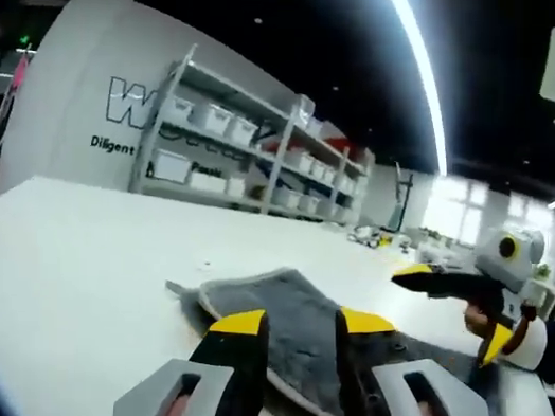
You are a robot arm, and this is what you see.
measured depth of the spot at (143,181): 1.63m.
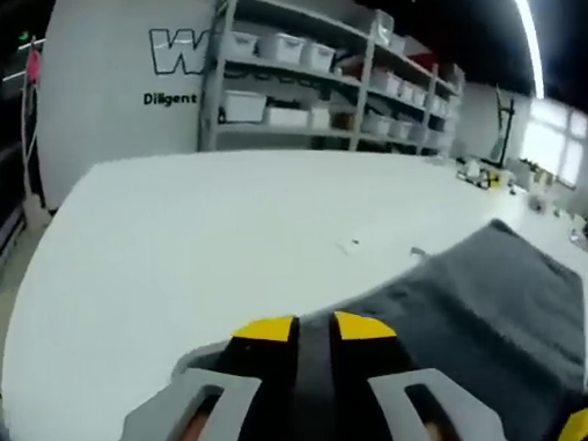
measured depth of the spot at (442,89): 3.30m.
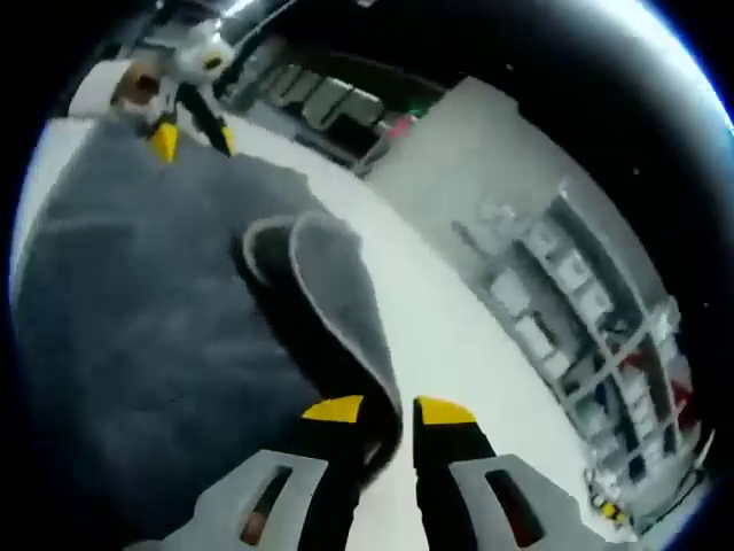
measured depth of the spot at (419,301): 0.37m.
